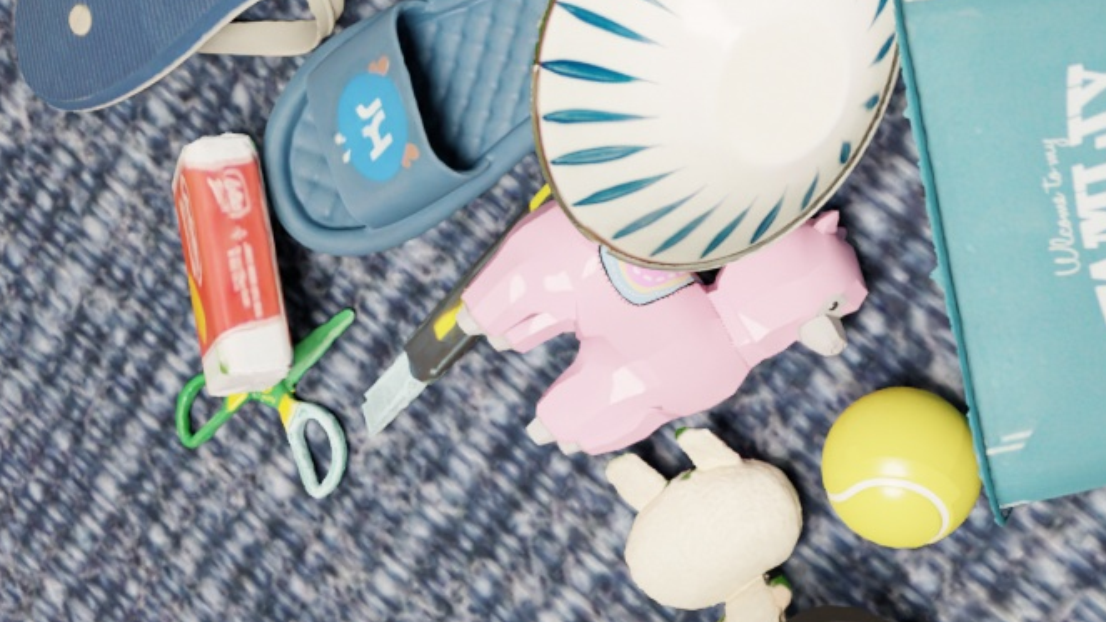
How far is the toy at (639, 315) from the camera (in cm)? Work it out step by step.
Opposite edges: (527, 431), (864, 278)
Real span ≈ 15.8 cm
Span in pixels = √((864 - 527)² + (431 - 278)²) = 370 px
Focal length ≈ 1530 px
Depth = focal length · real span / span in pixels = 1530 · 15.8 / 370 = 65.3 cm
